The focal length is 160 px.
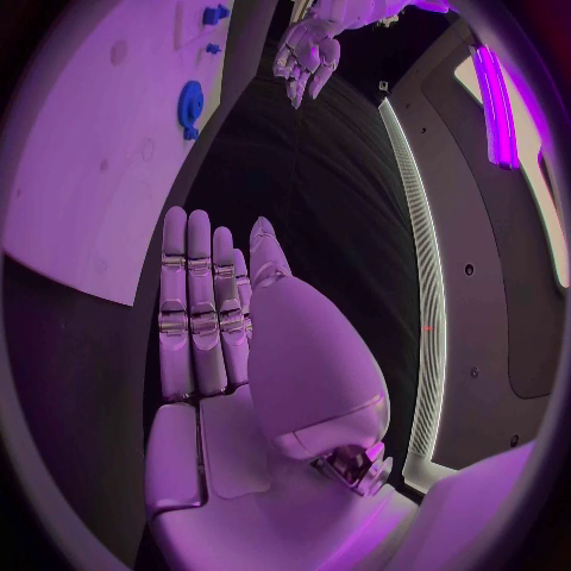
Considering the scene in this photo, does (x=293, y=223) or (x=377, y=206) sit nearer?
(x=293, y=223)

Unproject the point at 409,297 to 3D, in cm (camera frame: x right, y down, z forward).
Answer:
(110.7, 8.9, 111.7)

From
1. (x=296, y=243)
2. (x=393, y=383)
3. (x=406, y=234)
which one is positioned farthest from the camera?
(x=406, y=234)

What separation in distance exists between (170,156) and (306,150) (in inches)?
34.47

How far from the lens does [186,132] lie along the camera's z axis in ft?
0.624

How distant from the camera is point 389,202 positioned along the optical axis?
1169 mm

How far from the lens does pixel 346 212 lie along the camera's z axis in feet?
2.934

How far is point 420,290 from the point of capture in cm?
119.3

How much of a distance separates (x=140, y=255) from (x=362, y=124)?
2.038m

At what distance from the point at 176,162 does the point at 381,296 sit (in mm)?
1149

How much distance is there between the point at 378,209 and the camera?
106.7 centimetres

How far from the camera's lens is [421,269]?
1220mm

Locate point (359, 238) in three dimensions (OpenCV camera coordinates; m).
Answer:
(0.491, -0.234, 0.915)

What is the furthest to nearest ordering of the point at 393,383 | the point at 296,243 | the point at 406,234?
the point at 406,234, the point at 393,383, the point at 296,243

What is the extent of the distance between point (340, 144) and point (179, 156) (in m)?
1.224

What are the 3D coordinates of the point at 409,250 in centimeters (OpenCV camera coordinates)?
(122.7, -26.6, 122.5)

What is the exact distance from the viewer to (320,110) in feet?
3.225

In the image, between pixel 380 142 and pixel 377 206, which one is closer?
pixel 377 206

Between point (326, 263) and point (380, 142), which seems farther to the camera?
point (380, 142)

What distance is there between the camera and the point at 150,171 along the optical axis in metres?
0.146

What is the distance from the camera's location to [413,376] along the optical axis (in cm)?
105.2

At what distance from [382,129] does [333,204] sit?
1.853 meters

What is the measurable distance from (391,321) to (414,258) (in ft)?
2.399
